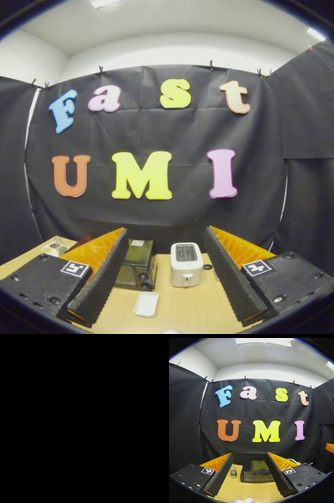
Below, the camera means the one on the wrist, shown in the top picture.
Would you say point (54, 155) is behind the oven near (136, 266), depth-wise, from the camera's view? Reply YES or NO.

YES

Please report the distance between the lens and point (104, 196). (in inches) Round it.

35

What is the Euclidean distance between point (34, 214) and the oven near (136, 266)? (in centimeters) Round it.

108

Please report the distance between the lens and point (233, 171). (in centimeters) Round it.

84

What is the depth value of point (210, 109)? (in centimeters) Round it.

89

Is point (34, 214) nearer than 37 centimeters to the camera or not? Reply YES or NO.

NO

